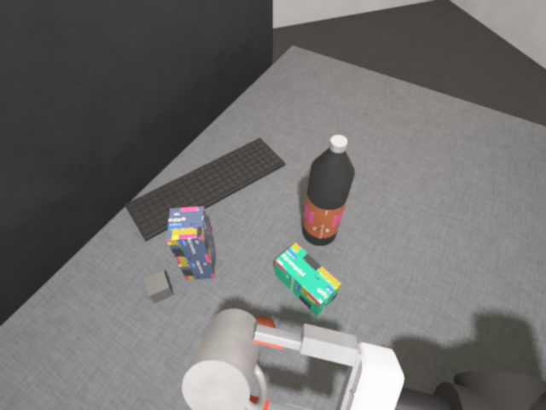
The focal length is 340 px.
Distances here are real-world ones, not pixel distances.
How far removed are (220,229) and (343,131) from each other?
50.8cm

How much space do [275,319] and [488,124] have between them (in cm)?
93.4

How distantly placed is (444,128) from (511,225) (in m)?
0.372

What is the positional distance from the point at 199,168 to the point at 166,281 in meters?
0.354

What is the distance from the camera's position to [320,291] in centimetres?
69.2

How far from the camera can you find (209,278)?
2.584 feet

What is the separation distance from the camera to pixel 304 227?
0.830m

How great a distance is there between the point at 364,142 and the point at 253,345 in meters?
0.809

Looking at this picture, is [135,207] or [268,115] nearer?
[135,207]

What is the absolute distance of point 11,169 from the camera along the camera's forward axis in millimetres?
706

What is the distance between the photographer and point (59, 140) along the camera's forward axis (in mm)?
772

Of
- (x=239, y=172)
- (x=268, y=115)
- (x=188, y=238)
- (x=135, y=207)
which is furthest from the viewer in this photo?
(x=268, y=115)

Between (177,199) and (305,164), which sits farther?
(305,164)

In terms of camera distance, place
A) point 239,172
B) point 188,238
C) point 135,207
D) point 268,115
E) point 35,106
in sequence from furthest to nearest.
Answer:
point 268,115, point 239,172, point 135,207, point 35,106, point 188,238

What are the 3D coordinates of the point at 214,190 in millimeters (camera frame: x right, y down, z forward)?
(-158, -40, 925)

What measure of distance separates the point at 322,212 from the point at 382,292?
237mm

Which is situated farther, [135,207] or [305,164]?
[305,164]

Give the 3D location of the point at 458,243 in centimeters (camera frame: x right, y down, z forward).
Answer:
(46.1, 9.4, 84.9)

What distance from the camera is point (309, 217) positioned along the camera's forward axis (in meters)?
0.771

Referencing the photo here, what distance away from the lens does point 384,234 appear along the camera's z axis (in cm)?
86.2

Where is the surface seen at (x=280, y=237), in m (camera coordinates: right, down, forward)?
(0.018, 0.080, 0.856)

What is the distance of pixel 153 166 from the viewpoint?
1.095 metres

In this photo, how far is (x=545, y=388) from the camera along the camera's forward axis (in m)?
0.376
